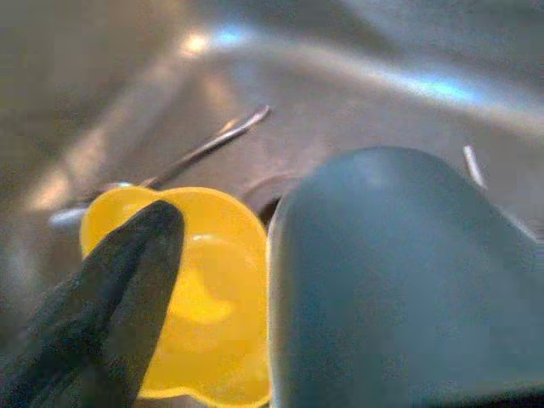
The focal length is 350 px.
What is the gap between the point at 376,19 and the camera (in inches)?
9.02

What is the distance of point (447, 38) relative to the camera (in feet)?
0.697

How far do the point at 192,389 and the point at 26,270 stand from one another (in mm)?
172

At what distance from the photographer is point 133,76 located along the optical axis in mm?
287

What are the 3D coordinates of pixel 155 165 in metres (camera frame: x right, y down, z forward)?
(-0.094, -0.028, 0.281)

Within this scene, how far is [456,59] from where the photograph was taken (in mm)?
220

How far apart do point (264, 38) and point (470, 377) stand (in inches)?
10.76

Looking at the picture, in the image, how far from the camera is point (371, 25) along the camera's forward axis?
235 millimetres

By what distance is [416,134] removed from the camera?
9.71 inches

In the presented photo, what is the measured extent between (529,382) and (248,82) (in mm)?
273

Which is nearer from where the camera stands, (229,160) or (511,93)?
(511,93)

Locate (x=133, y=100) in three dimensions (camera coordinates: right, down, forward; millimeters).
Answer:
(-116, -83, 291)

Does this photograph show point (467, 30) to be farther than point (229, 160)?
No

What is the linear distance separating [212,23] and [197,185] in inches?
5.43

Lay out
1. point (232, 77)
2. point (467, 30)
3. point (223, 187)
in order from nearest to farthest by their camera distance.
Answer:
point (467, 30), point (223, 187), point (232, 77)

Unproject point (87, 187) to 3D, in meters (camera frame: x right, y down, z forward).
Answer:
(-0.143, -0.009, 0.270)

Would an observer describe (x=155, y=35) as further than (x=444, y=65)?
Yes

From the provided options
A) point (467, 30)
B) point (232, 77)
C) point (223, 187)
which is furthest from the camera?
point (232, 77)

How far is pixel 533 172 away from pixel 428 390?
20.2 cm

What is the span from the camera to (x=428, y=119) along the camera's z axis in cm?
24.6

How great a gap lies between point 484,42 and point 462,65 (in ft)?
0.065

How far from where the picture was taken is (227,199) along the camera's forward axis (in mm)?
203

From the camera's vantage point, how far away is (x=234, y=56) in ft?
0.975
